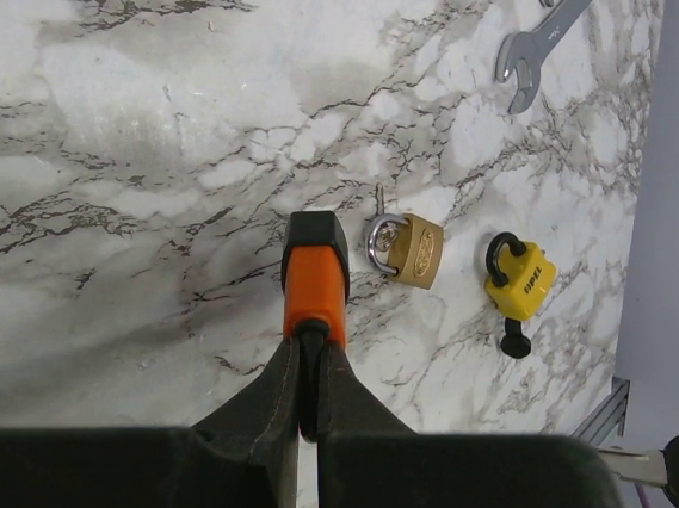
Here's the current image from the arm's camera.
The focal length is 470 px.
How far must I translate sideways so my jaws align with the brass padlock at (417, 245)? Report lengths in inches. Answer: right 2.0
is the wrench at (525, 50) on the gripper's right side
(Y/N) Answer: Y.
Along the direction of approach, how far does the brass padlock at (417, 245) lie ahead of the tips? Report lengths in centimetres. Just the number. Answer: 9.7
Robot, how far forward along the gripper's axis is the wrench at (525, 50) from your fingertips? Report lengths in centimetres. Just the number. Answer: 24.1
